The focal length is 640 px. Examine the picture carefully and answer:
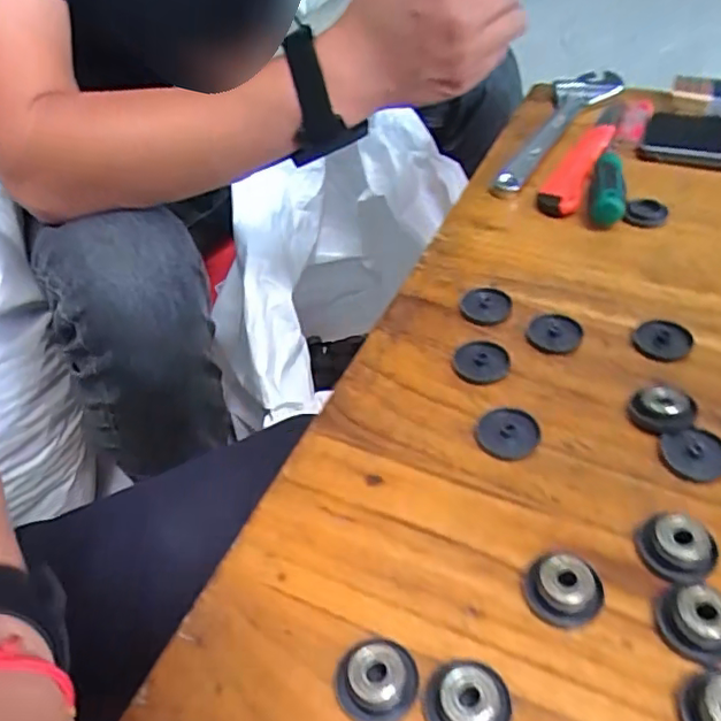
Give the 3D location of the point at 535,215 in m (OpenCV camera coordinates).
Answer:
(0.131, -0.108, 0.482)

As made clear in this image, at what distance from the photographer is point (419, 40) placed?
16.35 inches

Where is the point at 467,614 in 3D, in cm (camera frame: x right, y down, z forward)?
(4.6, 10.9, 27.4)

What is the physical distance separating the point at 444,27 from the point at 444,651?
0.355 m

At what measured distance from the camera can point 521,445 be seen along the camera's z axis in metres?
0.332

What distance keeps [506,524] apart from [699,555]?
0.082 meters

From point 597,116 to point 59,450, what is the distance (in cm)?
64.8

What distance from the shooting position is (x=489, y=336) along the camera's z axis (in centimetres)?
39.3

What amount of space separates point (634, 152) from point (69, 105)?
439 millimetres

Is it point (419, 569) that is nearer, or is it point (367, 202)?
point (419, 569)

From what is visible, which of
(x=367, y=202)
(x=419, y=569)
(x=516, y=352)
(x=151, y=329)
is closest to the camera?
(x=419, y=569)

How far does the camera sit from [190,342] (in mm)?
500

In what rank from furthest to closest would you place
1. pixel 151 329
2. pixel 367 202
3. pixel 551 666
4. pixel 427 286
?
pixel 367 202
pixel 151 329
pixel 427 286
pixel 551 666

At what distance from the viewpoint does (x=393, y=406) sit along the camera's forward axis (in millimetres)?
360

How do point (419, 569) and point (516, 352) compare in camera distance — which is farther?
point (516, 352)

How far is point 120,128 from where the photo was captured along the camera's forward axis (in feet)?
1.508

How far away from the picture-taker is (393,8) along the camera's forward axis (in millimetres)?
412

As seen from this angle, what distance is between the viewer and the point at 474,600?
0.279m

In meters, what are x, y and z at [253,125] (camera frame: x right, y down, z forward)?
(-0.074, -0.162, 0.446)

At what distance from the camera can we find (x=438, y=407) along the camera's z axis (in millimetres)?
357

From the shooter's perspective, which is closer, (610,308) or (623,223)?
(610,308)

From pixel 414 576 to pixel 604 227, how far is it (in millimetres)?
298

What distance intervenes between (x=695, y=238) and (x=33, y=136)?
0.489m
